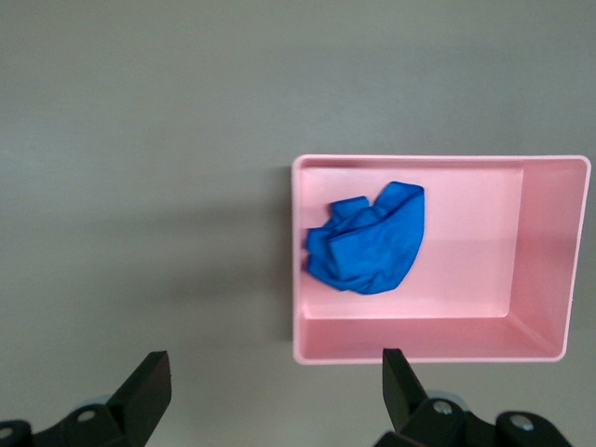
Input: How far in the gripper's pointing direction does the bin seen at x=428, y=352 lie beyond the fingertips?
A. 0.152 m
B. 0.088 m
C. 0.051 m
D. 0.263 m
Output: D. 0.263 m
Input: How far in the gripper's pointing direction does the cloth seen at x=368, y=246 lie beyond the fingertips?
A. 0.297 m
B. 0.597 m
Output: A. 0.297 m
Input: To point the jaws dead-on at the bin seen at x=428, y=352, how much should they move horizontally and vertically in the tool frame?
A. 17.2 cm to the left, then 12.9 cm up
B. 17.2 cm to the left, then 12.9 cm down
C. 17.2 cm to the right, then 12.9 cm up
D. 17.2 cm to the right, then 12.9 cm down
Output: D. 17.2 cm to the right, then 12.9 cm down
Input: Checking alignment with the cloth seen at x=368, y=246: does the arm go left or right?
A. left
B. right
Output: B. right
